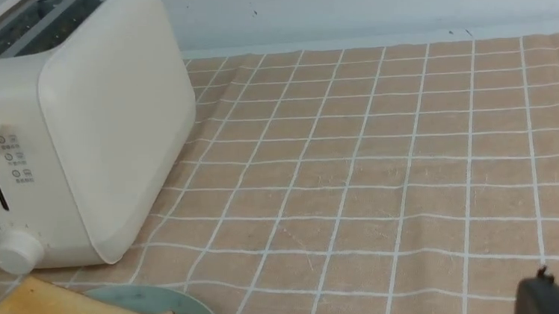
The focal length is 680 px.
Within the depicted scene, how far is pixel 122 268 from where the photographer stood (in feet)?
1.698

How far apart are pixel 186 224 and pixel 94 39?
0.540 ft

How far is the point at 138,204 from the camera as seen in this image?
51.9 centimetres

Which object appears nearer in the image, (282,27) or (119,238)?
(119,238)

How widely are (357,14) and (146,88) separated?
0.333 metres

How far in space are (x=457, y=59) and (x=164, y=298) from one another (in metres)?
0.414

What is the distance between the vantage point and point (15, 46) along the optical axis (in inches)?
18.65

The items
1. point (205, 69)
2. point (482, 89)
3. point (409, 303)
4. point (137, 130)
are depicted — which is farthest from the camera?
point (205, 69)

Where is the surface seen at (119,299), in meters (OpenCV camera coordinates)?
(-0.110, 0.098, 0.467)

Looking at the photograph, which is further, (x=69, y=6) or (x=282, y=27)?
(x=282, y=27)

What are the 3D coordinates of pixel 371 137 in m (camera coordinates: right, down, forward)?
(0.083, -0.018, 0.610)

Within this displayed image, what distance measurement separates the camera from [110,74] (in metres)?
0.496

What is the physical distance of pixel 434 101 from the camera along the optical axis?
643 mm

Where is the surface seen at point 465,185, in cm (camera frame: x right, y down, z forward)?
(14.5, 2.2, 52.4)

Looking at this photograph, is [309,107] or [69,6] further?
[309,107]

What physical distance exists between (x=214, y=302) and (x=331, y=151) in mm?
197

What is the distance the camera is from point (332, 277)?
18.33 inches

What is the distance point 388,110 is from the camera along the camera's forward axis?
0.646m

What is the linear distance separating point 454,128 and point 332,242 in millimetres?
177

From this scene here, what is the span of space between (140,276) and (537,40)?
47.5 centimetres

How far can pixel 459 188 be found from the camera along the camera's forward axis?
52.2 centimetres

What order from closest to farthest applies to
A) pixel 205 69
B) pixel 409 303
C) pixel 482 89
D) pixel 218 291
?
pixel 409 303, pixel 218 291, pixel 482 89, pixel 205 69

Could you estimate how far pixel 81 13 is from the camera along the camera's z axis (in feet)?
1.788
